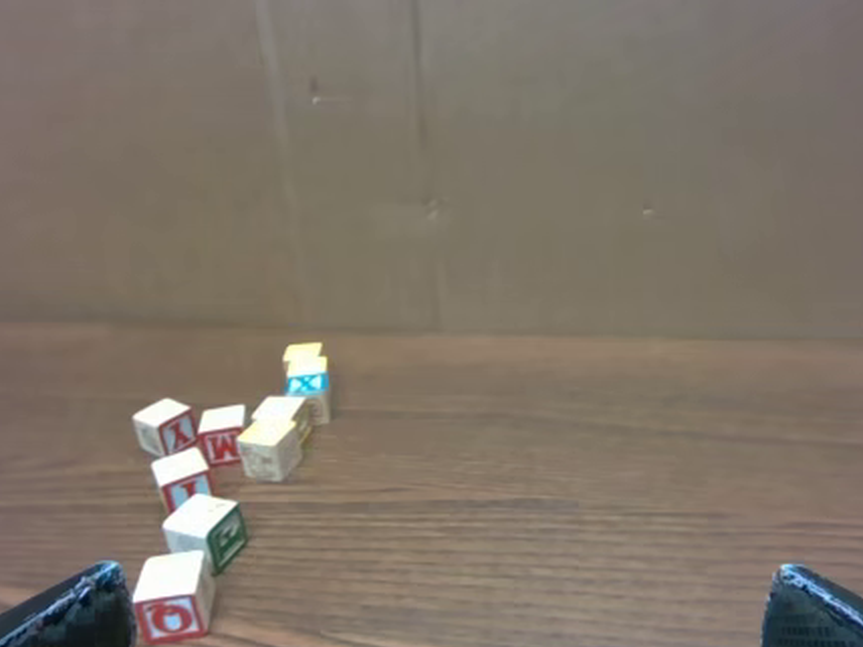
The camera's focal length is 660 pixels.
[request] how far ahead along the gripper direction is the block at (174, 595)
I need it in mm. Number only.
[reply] 164
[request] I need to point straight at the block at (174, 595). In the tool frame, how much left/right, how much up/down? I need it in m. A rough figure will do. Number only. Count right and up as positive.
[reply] (-0.13, -0.16)
